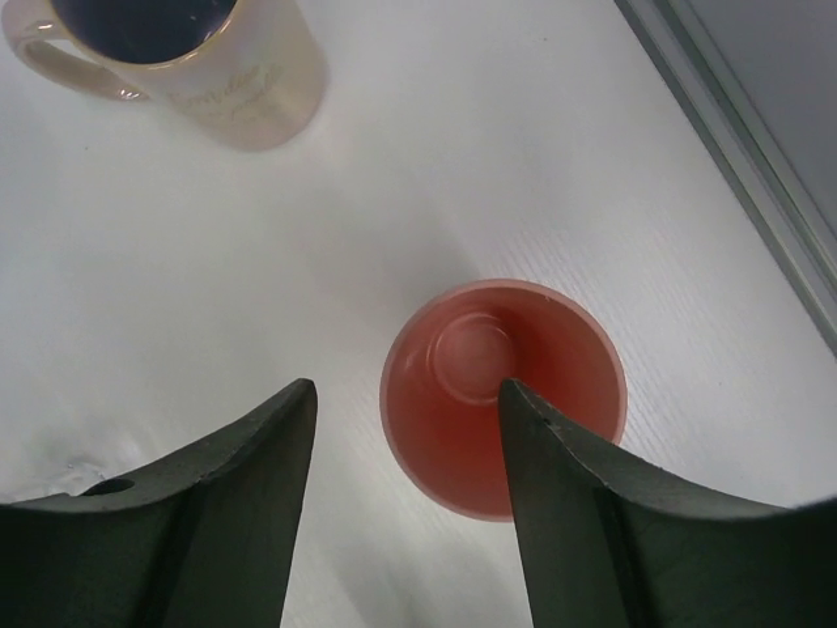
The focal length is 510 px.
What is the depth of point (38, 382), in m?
0.33
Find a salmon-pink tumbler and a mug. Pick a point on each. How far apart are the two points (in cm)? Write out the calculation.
Salmon-pink tumbler: pixel (487, 332), depth ≈ 30.8 cm
Mug: pixel (237, 64), depth ≈ 21.7 cm
Difference in the image plane ≈ 16.6 cm
Depth difference = 30.8 - 21.7 = 9.1 cm
Distance = sqrt(difference in the image plane^2 + depth difference^2) = sqrt(16.6^2 + 9.1^2) = 18.9 cm
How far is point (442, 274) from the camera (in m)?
0.31
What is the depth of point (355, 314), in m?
0.31
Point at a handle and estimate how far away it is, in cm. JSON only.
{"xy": [30, 22], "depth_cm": 21.9}
